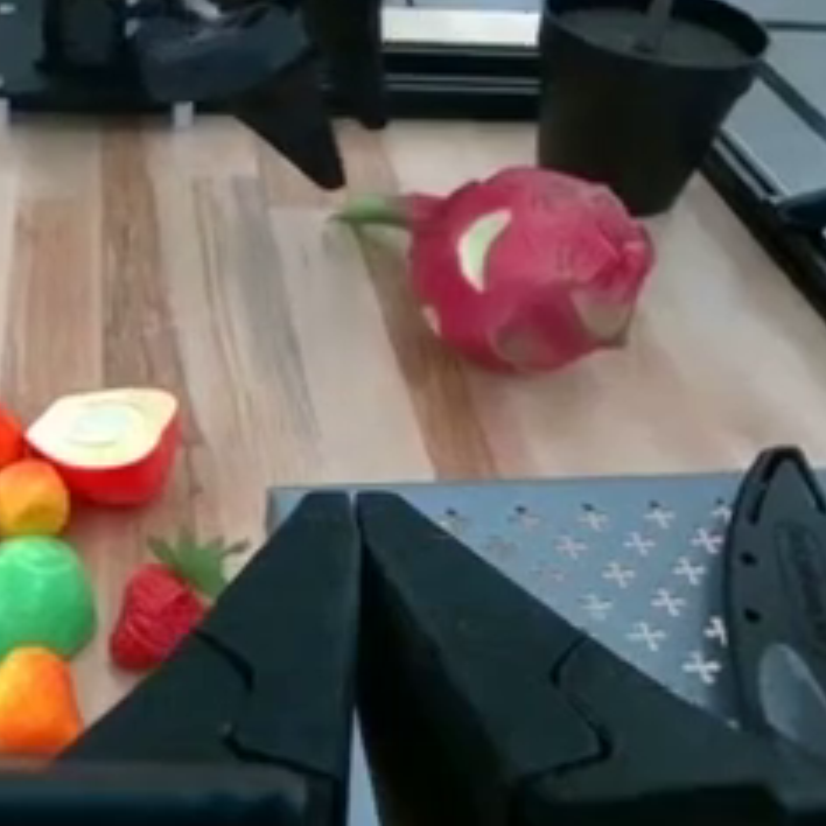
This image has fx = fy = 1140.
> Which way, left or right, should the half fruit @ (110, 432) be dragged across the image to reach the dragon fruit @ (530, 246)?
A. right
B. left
A
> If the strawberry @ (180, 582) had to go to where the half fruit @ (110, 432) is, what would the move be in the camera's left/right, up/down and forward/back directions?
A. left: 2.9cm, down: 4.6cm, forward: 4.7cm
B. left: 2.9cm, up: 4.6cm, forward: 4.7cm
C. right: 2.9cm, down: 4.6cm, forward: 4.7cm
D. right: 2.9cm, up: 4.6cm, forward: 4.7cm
B
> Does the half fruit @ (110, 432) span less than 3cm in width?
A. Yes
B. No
B
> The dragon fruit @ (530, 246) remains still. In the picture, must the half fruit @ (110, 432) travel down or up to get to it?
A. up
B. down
A
